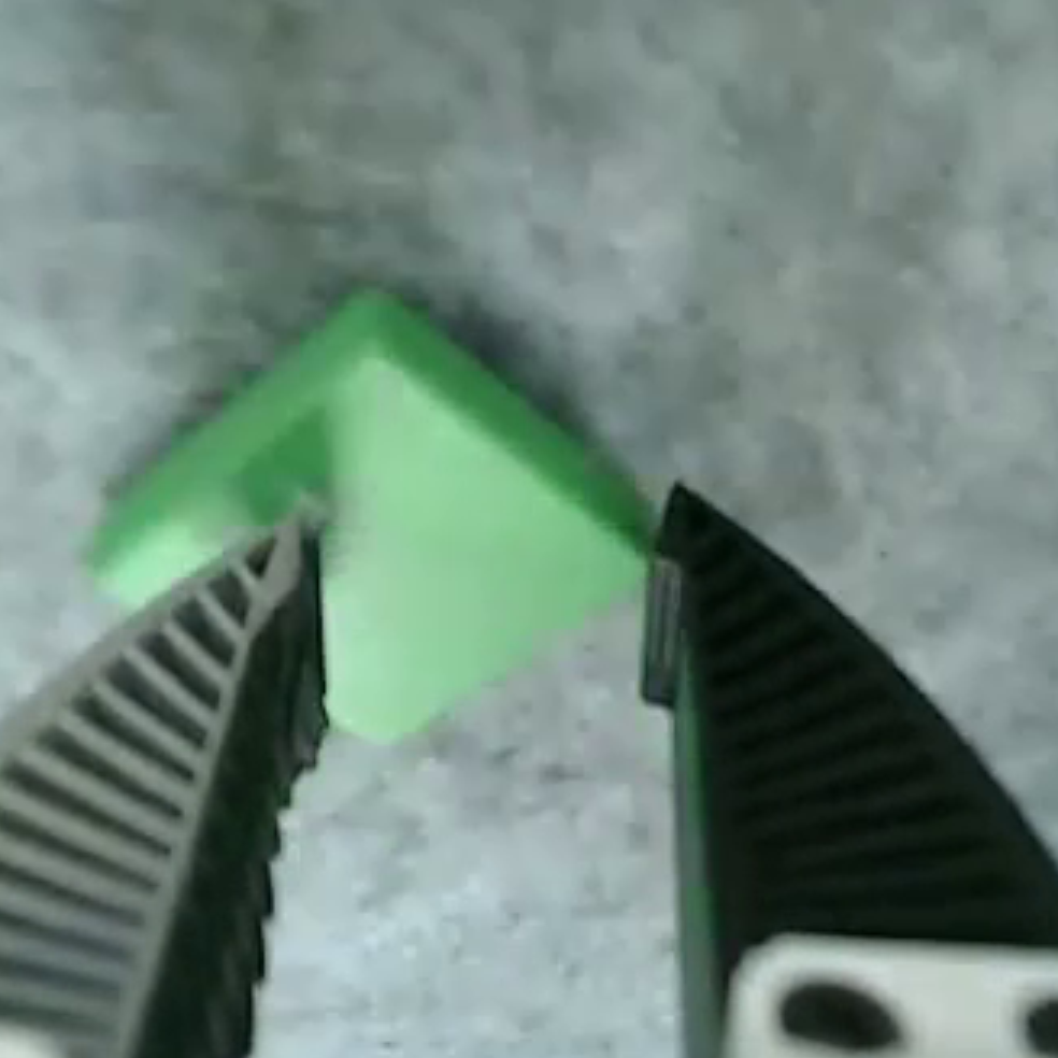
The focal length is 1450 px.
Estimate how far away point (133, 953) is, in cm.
8.0
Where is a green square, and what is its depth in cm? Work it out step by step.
Location: (475, 540)
Opposite edges: (217, 417), (526, 661)
Span in the image = sqrt((526 - 217)^2 + (661 - 417)^2) = 394 px
Actual span: about 3.6 cm
Depth = focal length * actual span / span in the image = 1450 * 3.6 / 394 = 13.2 cm
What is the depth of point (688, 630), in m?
0.108
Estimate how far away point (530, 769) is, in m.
0.158
